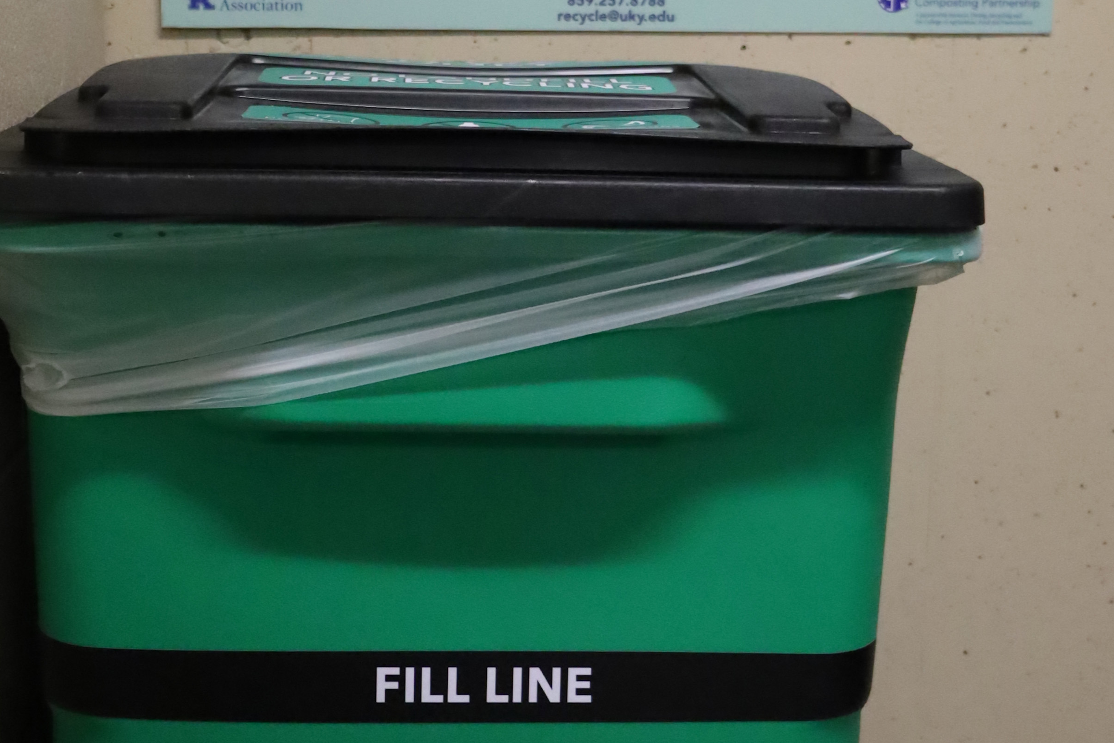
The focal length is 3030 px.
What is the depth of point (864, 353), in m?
1.88
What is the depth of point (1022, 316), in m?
2.60
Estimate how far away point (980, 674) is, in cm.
270.9
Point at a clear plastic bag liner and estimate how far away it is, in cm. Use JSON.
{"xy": [375, 295], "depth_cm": 181.5}
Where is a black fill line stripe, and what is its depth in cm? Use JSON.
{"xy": [450, 683], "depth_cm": 189.8}
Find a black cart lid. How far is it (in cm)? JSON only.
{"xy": [457, 152], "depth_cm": 180.0}
